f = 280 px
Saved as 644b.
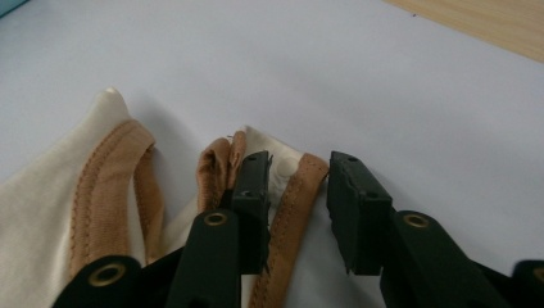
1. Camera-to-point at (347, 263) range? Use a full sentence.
The distance from the camera to the point at (347, 263) comes out to 75 millimetres.
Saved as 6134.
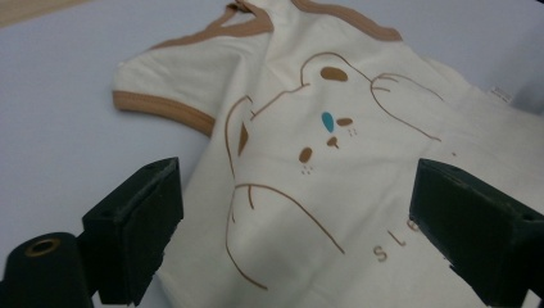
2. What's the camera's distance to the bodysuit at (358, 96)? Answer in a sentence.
From where the picture was taken, the bodysuit at (358, 96) is about 217 millimetres away.
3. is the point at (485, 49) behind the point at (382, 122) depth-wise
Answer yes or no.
Yes
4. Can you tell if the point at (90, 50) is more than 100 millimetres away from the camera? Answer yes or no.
Yes
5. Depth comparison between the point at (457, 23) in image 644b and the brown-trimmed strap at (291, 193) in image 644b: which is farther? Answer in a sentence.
Of the pair the point at (457, 23) in image 644b and the brown-trimmed strap at (291, 193) in image 644b, the one farther out is the point at (457, 23) in image 644b.
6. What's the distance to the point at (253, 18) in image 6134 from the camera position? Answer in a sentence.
The depth of the point at (253, 18) in image 6134 is 255 millimetres.
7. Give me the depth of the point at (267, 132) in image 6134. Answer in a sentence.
The z-distance from the camera to the point at (267, 132) in image 6134 is 190 millimetres.
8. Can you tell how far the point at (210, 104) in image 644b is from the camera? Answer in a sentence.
Along the camera's viewing axis, the point at (210, 104) in image 644b is 136 millimetres out.
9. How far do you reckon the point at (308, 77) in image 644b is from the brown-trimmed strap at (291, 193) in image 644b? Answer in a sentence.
The direct distance between the point at (308, 77) in image 644b and the brown-trimmed strap at (291, 193) in image 644b works out to 68 millimetres.
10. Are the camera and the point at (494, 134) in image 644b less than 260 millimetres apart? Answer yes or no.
Yes
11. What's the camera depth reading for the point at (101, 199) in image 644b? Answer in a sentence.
Judging by eye, the point at (101, 199) in image 644b is 87 millimetres from the camera.
